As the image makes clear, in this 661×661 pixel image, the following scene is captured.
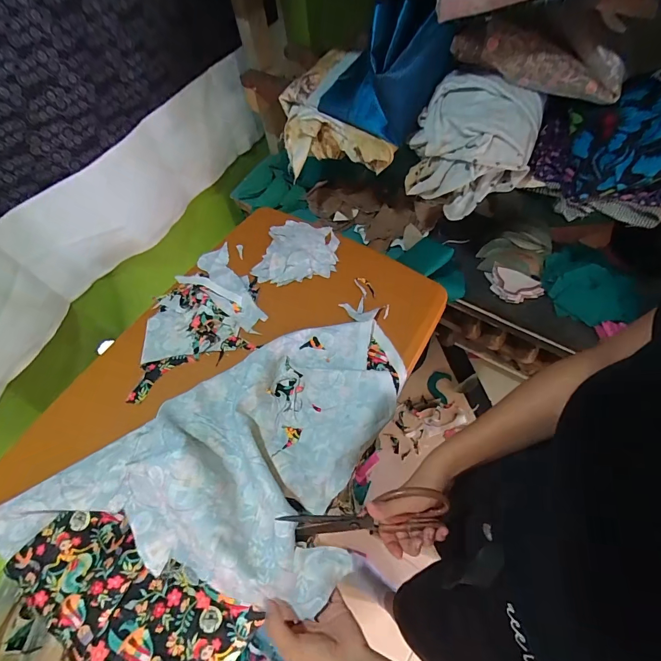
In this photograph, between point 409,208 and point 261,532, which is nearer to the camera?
point 261,532

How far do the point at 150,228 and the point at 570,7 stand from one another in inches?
36.06

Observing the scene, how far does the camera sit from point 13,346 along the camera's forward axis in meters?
0.747

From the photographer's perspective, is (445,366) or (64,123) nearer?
(64,123)

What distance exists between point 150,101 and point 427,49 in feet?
1.881

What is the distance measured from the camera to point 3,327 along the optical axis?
0.720 m

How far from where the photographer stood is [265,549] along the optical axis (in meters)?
0.435

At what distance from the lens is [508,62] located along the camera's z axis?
55.7 cm

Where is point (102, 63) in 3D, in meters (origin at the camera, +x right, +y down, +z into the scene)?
(-0.414, -0.485, 0.674)

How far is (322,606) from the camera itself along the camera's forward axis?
1.350 feet

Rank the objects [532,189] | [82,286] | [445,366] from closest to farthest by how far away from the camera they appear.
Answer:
[532,189], [82,286], [445,366]

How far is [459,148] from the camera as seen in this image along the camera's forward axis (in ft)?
1.944

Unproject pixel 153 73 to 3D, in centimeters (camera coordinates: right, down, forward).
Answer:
(-36.1, -52.5, 75.7)

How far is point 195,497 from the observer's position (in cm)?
44.1

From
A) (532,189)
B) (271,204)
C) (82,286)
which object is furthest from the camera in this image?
(271,204)

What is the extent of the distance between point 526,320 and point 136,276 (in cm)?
95.3

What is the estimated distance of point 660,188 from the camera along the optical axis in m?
0.517

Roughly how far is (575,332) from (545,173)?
33.9 cm

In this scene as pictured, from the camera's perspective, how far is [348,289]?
2.365ft

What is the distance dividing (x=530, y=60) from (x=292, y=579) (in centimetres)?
76.4

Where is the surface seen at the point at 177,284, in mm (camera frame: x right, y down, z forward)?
(-306, -93, 742)

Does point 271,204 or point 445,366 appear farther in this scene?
point 445,366

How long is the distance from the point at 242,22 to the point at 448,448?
0.969 metres
